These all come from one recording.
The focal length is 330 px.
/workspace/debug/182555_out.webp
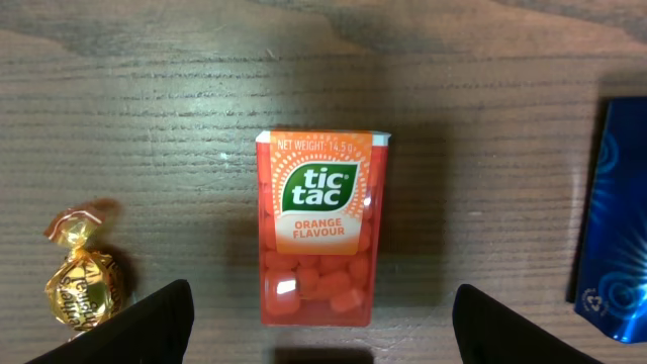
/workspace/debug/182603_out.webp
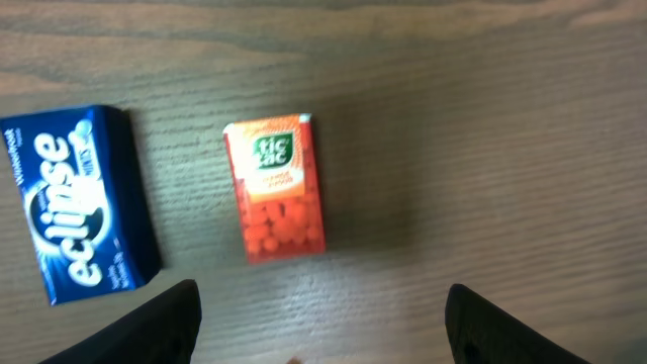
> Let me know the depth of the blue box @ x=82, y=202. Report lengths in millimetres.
The photo places the blue box @ x=82, y=202 at a depth of 131 mm.
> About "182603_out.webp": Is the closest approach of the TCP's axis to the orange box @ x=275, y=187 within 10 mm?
No.
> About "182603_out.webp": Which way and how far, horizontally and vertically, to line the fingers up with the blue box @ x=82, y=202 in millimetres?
Lining up the fingers on the blue box @ x=82, y=202 means moving them 96 mm left and 10 mm up.
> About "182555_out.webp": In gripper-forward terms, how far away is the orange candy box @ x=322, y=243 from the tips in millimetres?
Looking down the gripper's axis, the fingertips are behind the orange candy box @ x=322, y=243 by 9 mm.
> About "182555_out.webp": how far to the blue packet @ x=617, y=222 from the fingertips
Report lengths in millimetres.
Distance from the fingertips to the blue packet @ x=617, y=222: 103 mm.
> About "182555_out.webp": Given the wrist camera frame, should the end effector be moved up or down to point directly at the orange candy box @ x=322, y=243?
As shown by the wrist cam, the gripper reaches the orange candy box @ x=322, y=243 in aim by moving up.
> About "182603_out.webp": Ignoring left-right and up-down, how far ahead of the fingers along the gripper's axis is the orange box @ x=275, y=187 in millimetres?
The forward offset of the orange box @ x=275, y=187 from the gripper's fingertips along the gripper's pointing direction is 55 mm.
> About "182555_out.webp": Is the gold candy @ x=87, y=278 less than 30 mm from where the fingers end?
No.
